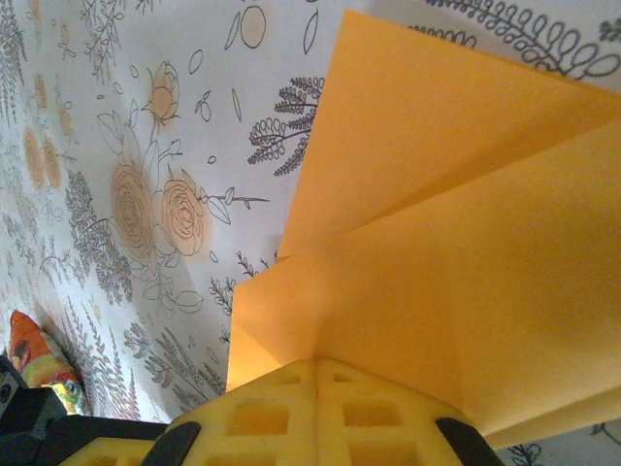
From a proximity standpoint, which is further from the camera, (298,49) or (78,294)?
(78,294)

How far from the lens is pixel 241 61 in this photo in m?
0.093

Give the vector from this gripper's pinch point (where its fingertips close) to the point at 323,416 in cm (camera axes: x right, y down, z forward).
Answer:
(0.1, -0.4, -2.9)

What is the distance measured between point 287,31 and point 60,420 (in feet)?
0.424

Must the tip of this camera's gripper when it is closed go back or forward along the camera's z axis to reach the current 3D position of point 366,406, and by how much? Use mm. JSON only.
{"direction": "back", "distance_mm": 22}

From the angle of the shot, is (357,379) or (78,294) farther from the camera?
(78,294)

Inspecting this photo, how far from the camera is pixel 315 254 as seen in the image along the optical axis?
0.085 m

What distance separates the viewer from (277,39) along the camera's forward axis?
8.4 centimetres

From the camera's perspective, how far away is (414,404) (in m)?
0.067

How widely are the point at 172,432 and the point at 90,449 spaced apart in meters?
0.075

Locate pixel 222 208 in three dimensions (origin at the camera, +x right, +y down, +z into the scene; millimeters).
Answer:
(-26, -7, 110)

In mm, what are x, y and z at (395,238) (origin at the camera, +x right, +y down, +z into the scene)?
(15, 1, 71)

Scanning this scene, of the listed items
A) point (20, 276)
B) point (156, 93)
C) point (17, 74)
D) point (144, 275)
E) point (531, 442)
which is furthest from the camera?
point (20, 276)

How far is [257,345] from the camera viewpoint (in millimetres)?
103

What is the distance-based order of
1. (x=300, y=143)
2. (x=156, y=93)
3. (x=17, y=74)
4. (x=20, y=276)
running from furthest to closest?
(x=20, y=276)
(x=17, y=74)
(x=156, y=93)
(x=300, y=143)

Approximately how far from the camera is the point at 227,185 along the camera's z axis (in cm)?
10.6

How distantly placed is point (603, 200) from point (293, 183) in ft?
0.192

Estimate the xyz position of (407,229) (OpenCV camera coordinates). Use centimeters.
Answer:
(1.7, -0.1, 6.9)

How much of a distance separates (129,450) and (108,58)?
138 mm

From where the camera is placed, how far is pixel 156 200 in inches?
5.40

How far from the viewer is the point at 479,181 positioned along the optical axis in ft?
0.195

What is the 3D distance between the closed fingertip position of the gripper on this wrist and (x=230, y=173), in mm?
58

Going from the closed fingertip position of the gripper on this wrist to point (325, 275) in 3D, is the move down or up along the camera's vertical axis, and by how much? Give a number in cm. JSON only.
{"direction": "up", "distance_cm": 2.6}

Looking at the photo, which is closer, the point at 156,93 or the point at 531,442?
the point at 531,442

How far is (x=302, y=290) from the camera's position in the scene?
9.0 cm

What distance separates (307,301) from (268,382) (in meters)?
0.021

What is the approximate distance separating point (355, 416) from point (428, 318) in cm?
2.3
